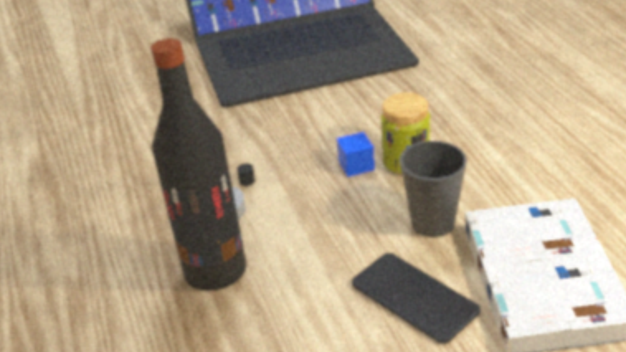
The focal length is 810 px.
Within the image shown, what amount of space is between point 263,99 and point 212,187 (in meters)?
0.431

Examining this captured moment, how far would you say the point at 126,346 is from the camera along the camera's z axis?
2.965 feet

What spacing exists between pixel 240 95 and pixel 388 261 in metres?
0.446

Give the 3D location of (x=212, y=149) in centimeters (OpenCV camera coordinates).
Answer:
(-10.4, -2.8, 85.6)

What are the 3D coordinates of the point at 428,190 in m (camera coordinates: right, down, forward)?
(0.135, 0.017, 0.940)

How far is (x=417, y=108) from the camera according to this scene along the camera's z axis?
3.457 feet

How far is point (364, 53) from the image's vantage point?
1358mm

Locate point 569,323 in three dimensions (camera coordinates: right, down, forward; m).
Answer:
(0.267, 0.154, 0.827)

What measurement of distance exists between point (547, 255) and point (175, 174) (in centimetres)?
42.4

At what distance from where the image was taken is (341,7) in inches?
58.53

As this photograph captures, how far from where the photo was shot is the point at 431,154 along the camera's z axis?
996mm

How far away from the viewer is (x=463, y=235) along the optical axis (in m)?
0.994

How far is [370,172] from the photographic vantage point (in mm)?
1113

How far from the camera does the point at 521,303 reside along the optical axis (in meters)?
0.856

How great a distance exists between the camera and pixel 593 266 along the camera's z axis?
2.914 ft
